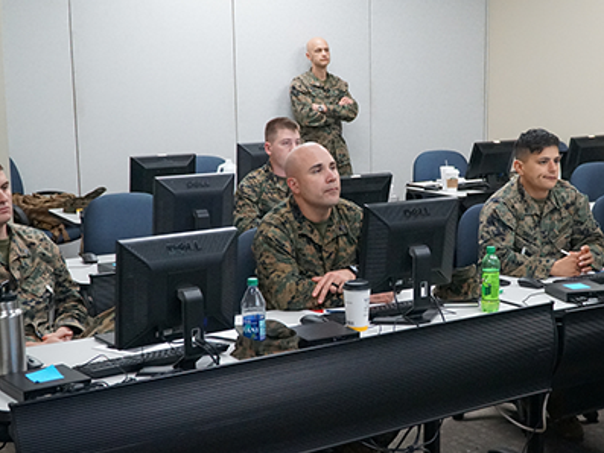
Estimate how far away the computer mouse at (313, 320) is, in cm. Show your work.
Edges: (300, 322), (326, 319)
Actual span ~ 9.3 cm
Span in the image = sqrt((326 - 300)**2 + (322 - 319)**2) = 26 px
Focal length ~ 860 px
Distance from the camera = focal length * actual span / span in the image = 860 * 9.3 / 26 = 307.6 cm
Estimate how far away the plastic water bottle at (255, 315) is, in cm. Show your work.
Edges: (253, 276), (253, 345)
Actual span ~ 21.0 cm
Span in the image = 345 - 276 = 69 px
Distance from the camera = focal length * actual span / span in the image = 860 * 21.0 / 69 = 261.7 cm
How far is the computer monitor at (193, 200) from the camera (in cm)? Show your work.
Edges: (153, 204), (234, 204)
Actual span ~ 33.6 cm
Span in the image = 234 - 153 = 81 px
Distance from the camera = focal length * actual span / span in the image = 860 * 33.6 / 81 = 356.7 cm
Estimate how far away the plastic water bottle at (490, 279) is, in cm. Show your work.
Edges: (491, 245), (489, 312)
Actual span ~ 23.8 cm
Span in the image = sqrt((491 - 489)**2 + (312 - 245)**2) = 67 px
Distance from the camera = focal length * actual span / span in the image = 860 * 23.8 / 67 = 305.5 cm
